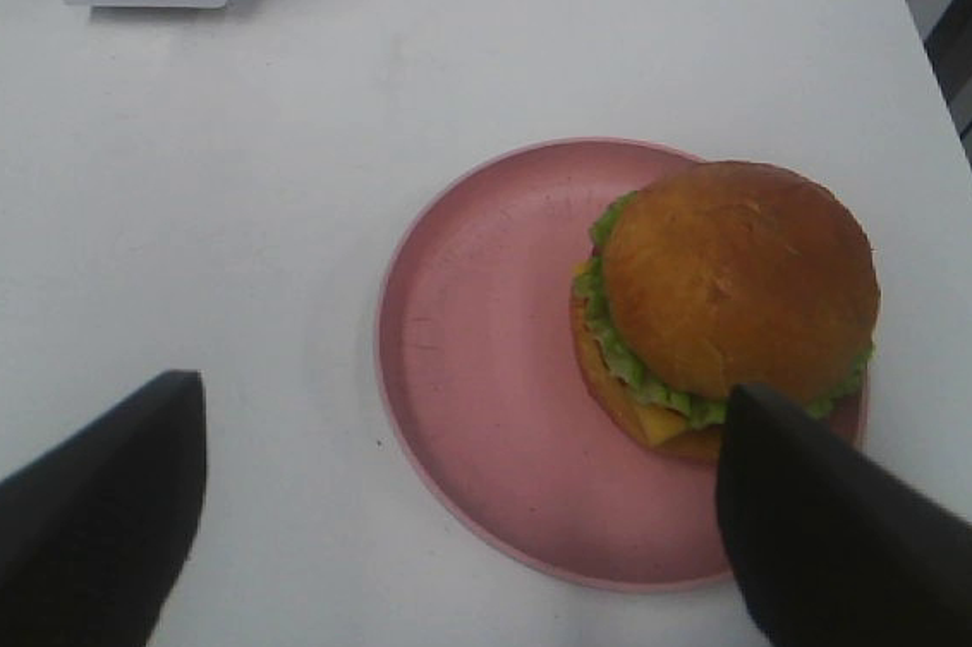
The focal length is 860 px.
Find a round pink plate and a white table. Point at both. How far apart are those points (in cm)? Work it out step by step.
Round pink plate: at (473, 350), depth ~ 38.6 cm
White table: at (438, 4), depth ~ 51.4 cm
Difference across the image ~ 18.8 cm
Depth difference = 51.4 - 38.6 = 12.8 cm
Distance = sqrt(difference across the image**2 + depth difference**2) = sqrt(18.8**2 + 12.8**2) = 22.7 cm
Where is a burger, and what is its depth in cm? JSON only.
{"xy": [729, 306], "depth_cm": 29.7}
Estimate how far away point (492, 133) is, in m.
0.461
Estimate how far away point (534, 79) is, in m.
0.482
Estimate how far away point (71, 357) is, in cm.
39.3
